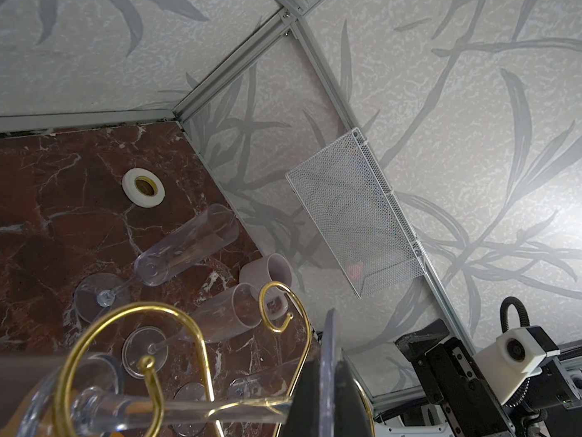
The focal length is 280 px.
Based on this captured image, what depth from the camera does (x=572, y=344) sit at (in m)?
0.648

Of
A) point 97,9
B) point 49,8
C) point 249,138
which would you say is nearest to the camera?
point 49,8

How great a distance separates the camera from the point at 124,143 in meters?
0.586

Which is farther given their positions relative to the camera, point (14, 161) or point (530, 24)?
point (530, 24)

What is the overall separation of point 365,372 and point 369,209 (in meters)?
0.550

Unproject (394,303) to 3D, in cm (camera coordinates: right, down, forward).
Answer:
(30.6, 23.3, 78.7)

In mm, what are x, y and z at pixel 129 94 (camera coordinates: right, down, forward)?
(-317, -233, 607)

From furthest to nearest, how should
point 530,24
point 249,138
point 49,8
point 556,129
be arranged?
point 249,138
point 556,129
point 530,24
point 49,8

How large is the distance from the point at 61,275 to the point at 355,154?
55.7 centimetres

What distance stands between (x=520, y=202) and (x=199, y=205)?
0.745 m

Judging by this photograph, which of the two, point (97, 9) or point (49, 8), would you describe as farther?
point (97, 9)

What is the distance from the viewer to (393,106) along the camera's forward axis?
0.619 m

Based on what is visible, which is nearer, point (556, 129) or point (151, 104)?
point (556, 129)

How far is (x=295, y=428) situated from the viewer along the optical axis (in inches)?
2.62

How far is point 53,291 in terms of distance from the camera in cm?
40.6

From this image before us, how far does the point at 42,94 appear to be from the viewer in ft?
1.558

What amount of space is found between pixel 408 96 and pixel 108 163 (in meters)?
0.611

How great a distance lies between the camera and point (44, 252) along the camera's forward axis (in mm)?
416

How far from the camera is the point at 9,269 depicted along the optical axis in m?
0.383

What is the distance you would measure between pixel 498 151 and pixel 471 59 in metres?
0.197

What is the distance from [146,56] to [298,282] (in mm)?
630

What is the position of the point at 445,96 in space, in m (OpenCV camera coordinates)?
(0.343, -0.252, 0.575)

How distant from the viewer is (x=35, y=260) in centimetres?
40.5
